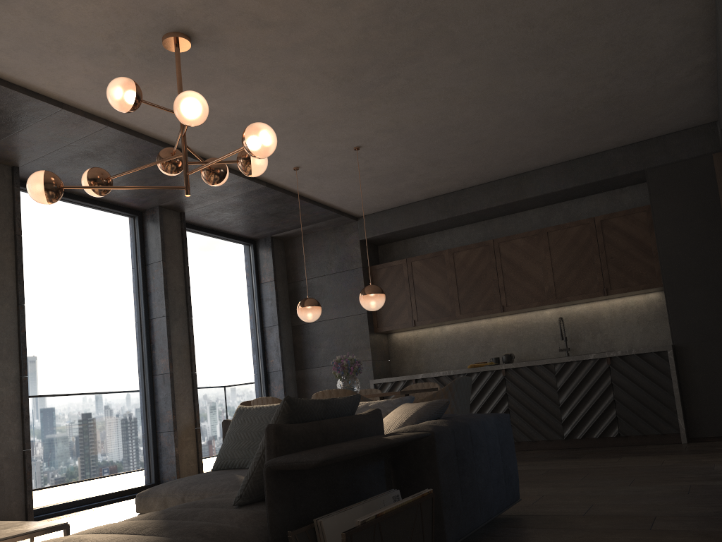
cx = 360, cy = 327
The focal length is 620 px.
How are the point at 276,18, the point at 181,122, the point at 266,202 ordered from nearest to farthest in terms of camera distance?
the point at 181,122 < the point at 276,18 < the point at 266,202

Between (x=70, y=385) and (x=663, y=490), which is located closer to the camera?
(x=663, y=490)

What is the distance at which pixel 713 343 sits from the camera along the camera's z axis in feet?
19.5

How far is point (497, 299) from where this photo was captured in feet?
23.6

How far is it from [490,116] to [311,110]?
5.20 feet

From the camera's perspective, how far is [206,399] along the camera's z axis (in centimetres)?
729

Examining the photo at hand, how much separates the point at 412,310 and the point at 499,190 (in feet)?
5.83

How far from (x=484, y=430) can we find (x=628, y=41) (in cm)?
308

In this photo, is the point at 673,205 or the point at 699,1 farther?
the point at 673,205

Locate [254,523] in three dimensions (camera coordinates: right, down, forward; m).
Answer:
(-0.37, 0.68, 2.17)

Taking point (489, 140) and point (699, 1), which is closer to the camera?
point (699, 1)

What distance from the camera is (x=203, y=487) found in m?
3.44

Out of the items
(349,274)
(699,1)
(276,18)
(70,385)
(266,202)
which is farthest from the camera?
(349,274)

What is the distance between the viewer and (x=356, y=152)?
5.93 meters

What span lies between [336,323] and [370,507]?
5.87 m

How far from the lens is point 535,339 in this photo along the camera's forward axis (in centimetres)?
731

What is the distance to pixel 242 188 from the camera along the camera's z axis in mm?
6439

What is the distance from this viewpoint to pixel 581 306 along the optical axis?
7.07 m

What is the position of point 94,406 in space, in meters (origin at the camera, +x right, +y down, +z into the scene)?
(-2.57, 0.75, 6.00)

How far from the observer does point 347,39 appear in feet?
13.3

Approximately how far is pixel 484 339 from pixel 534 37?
4000mm

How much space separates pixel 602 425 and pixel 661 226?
2.08 meters

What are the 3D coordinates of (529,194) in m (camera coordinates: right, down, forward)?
(1.88, -1.49, 6.93)
